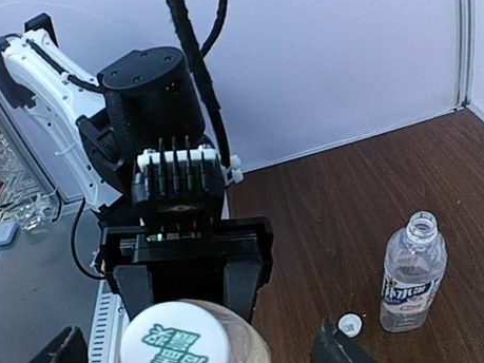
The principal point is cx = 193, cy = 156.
Query: what's the x/y/z offset of the white-blue label from the fingertips in inches? camera axes: x right, y up, z backward
Result: [8.7, -3.8, -8.7]
